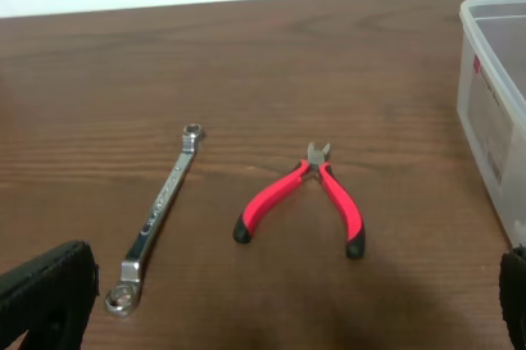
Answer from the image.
Left/right offset of the wrench near (158,216) with respect to the end effector, in millimeters? Leave out the unit. Count right as positive.

-101

Is the red pliers near (341,199) sitting left or right of the fingertips?

right

What is the depth gap between the gripper fingertips and the wrench near (158,216), along the approach direction only, in millimeters? Leave out the unit.

168

